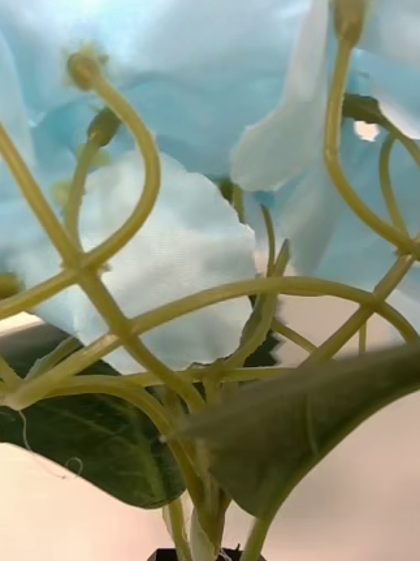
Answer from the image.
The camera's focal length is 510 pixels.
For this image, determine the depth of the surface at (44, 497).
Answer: Looking through the camera, the surface at (44, 497) is about 0.183 metres away.
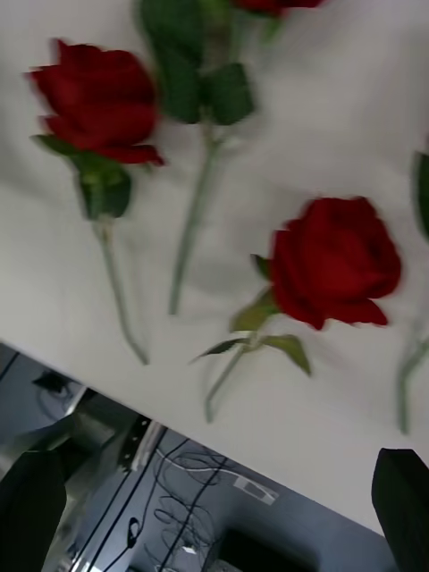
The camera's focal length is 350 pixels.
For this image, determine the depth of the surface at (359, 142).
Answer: Looking through the camera, the surface at (359, 142) is about 0.216 metres away.
